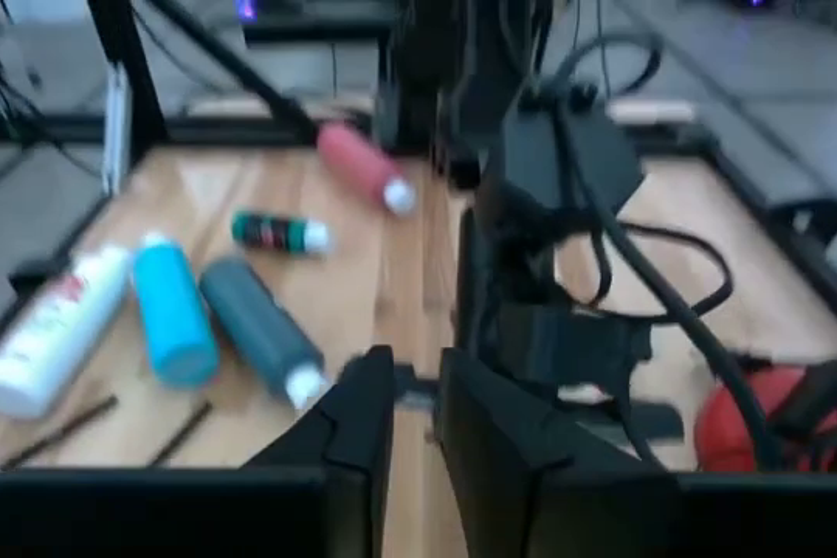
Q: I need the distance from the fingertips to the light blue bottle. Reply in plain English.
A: Measured from the fingertips, the light blue bottle is 0.300 m away.
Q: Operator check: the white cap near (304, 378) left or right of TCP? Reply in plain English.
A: Aligning the TCP with the white cap near (304, 378) requires a shift to the left.
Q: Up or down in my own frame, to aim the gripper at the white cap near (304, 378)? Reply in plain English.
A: To aim directly at the white cap near (304, 378), the end effector must shift, in its own frame, down.
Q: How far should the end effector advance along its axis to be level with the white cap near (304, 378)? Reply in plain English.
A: For the fingertips to be even with the white cap near (304, 378), the arm must advance 0.212 m.
